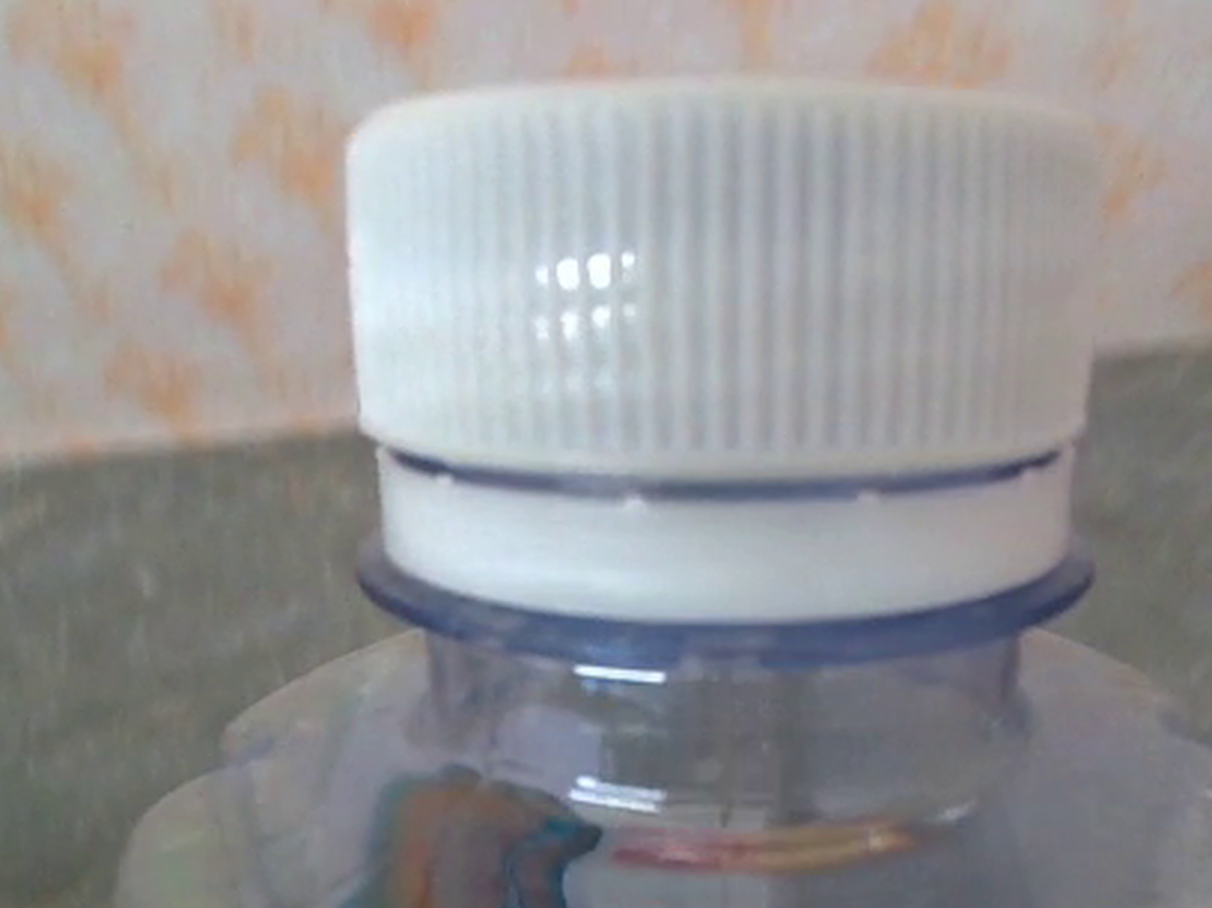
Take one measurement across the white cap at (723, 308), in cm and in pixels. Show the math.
Actual size ≈ 3.8 cm
Edges: (723, 81), (723, 620)
Size in pixels = 620 - 81 = 539 px
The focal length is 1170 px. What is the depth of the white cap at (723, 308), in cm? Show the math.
Depth = focal length · actual size / size in pixels = 1170 · 3.8 / 539 = 8.2 cm
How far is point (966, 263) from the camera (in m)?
0.085
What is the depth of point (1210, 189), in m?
0.517
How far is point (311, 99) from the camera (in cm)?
50.2
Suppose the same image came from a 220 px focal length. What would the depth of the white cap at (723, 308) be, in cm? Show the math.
Depth = focal length · actual size / size in pixels = 220 · 3.8 / 539 = 1.6 cm
